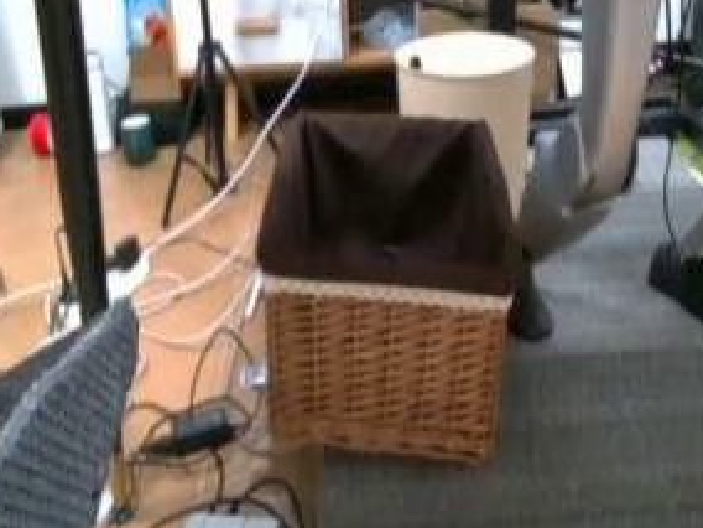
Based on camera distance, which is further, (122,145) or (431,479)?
(122,145)

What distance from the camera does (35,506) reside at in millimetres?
93

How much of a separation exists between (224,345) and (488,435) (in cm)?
67.2

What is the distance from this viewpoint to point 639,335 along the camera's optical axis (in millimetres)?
1245

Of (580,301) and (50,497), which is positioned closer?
(50,497)

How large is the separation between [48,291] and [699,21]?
6.075ft

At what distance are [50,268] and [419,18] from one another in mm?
1035

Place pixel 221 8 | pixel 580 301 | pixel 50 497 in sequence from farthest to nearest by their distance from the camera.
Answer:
1. pixel 221 8
2. pixel 580 301
3. pixel 50 497

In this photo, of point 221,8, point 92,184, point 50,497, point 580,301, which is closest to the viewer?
point 50,497

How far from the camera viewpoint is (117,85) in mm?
2625

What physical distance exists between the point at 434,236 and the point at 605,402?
37.5 cm

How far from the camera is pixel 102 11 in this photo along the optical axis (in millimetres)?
2612

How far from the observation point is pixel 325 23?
2310 mm

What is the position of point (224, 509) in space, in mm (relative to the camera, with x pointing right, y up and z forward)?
(-187, -273, 1197)

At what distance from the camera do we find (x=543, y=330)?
4.132 feet

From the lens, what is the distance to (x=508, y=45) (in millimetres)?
1458

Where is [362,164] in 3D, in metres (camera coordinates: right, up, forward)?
(0.022, 0.123, 1.331)

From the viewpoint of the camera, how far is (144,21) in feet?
7.99

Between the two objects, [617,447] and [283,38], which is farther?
[283,38]

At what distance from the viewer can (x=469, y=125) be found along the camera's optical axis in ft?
4.32

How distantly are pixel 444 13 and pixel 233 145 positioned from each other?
682 millimetres

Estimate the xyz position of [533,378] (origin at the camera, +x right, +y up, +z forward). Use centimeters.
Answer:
(27.5, -12.7, 118.2)

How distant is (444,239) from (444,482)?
41.3cm
